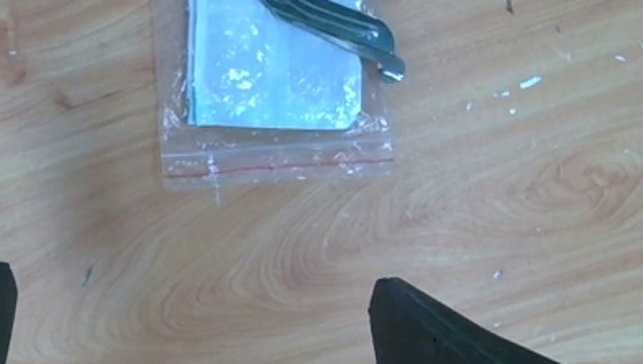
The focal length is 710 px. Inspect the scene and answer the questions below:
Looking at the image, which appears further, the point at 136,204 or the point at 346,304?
the point at 346,304

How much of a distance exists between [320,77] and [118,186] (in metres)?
0.089

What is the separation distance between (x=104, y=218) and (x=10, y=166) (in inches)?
1.65

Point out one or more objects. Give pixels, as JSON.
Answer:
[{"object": "clear zip bag", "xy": [273, 113]}]

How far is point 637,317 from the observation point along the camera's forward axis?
1.061ft

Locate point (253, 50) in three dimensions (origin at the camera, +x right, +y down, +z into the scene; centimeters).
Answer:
(-2.7, -5.0, 27.2)

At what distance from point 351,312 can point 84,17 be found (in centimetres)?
15.9

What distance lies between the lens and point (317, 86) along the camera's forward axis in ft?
0.911

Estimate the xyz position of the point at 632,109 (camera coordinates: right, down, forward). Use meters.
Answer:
(0.123, -0.029, 0.314)

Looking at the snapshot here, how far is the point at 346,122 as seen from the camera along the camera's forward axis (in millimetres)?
281

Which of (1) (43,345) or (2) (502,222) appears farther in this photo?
(2) (502,222)

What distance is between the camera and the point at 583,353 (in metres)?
0.320

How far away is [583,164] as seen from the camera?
1.022 feet

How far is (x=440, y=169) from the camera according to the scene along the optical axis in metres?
0.298

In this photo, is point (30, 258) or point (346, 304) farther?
point (346, 304)

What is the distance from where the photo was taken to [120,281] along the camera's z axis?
27.4cm

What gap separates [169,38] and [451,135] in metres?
0.119

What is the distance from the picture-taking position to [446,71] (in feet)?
0.968
